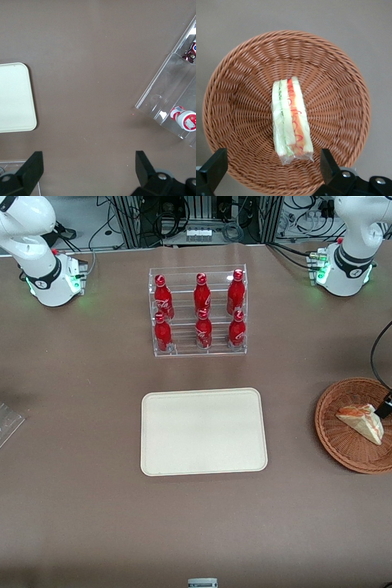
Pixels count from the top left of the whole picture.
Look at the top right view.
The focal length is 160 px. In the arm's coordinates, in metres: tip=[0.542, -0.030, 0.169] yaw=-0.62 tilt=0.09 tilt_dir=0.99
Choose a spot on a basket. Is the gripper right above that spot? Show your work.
Basket: at (237, 102)
Spot straight below the gripper: (277, 135)
Error right in the image ~ -0.086 m
Error up in the image ~ 0.037 m
Image right, in the arm's axes = (cos(yaw), sin(yaw)) = (cos(-0.62), sin(-0.62)) = (0.814, -0.581)
Image up, in the arm's axes = (-sin(yaw), cos(yaw)) = (0.581, 0.814)
Move = error right * image right + error up * image up = -0.086 * (0.814, -0.581) + 0.037 * (0.581, 0.814) = (-0.049, 0.080) m
New position = tip + move = (0.542, -0.030) + (-0.049, 0.080) = (0.493, 0.050) m
Distance to move = sqrt((-0.049)**2 + 0.080**2) = 0.094 m
Lined up (within 0.02 m)? 0.094 >= 0.02, so no
